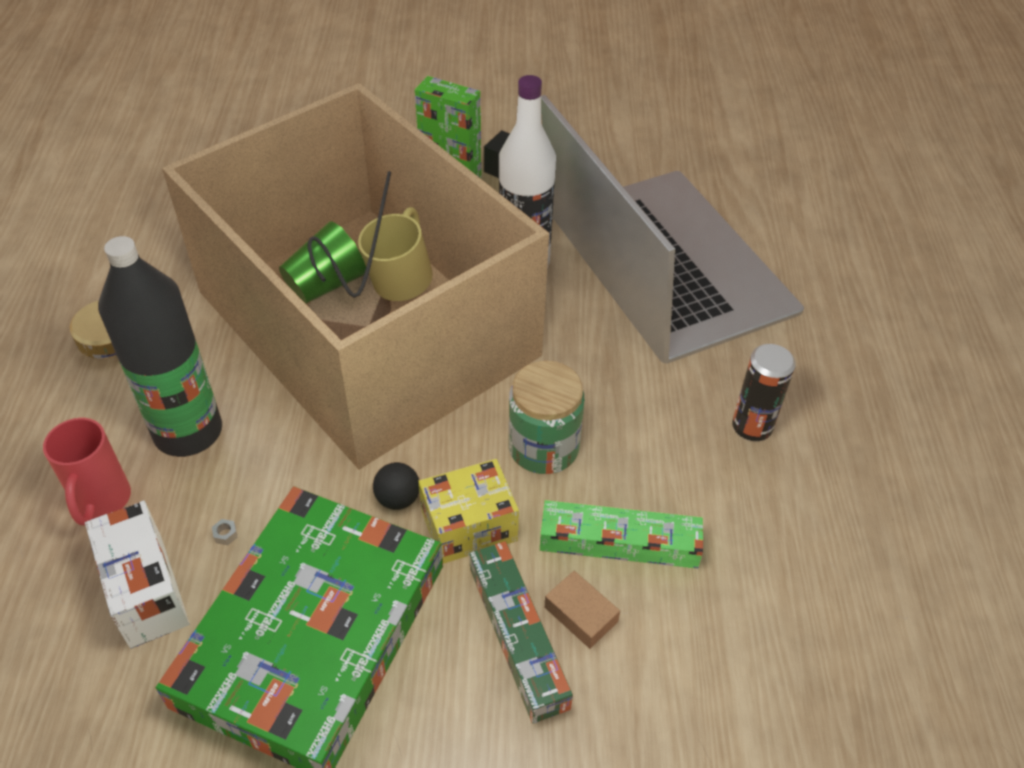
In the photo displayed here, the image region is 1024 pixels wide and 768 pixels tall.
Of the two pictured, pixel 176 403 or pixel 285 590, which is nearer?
pixel 285 590

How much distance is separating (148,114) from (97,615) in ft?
3.095

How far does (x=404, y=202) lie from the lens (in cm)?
146.8

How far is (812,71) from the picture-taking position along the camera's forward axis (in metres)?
1.845

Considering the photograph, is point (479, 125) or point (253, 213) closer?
point (253, 213)

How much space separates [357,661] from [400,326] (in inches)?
14.27

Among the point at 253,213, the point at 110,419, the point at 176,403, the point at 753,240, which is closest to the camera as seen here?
the point at 176,403

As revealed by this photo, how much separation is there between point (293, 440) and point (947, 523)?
807mm

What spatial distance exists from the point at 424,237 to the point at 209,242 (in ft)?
1.039

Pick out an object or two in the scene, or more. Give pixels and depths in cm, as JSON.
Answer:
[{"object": "nut", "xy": [221, 527], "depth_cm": 120.1}]

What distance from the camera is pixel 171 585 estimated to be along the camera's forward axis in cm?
107.2

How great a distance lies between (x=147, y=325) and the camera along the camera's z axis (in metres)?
1.099

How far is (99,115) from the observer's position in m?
1.728

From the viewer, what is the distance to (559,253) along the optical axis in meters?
1.524

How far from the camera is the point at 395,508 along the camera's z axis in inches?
47.37

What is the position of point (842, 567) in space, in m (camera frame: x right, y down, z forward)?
(0.383, 0.213, 1.186)

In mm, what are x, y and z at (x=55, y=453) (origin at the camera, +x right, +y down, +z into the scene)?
(-523, 80, 1173)

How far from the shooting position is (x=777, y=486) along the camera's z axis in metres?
1.258
